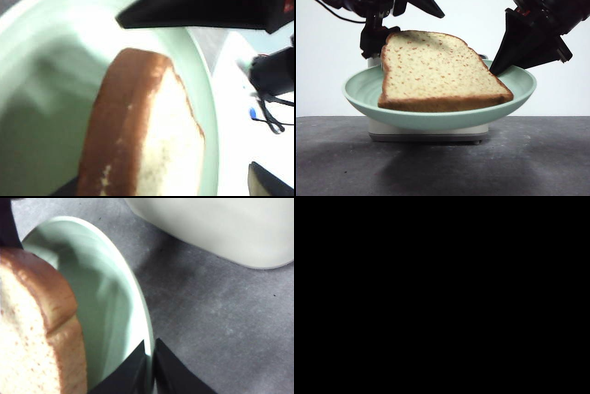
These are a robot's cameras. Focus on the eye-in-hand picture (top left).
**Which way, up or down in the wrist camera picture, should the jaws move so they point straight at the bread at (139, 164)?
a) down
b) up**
b) up

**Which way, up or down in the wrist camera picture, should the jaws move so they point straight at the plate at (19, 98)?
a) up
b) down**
a) up

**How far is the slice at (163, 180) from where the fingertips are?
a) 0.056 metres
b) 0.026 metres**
b) 0.026 metres

